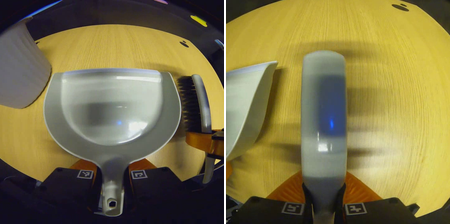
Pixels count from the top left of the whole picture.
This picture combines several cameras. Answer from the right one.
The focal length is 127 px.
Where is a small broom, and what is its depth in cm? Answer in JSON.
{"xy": [323, 118], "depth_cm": 9.3}
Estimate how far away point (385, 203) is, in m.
0.061
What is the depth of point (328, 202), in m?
0.090
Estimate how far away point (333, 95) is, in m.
0.092
